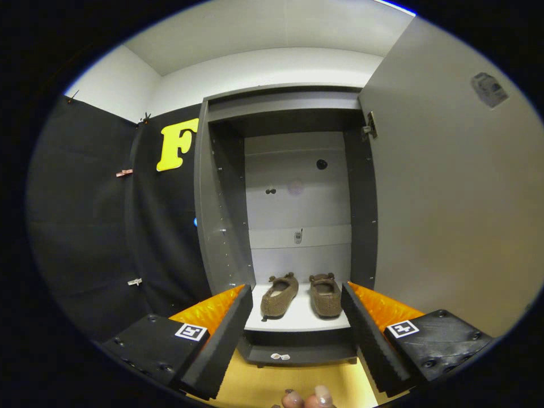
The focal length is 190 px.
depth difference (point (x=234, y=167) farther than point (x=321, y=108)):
190 mm
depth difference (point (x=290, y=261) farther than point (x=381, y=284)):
307 mm
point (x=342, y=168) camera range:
561 mm
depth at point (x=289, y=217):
594 mm
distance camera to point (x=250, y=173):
613 mm
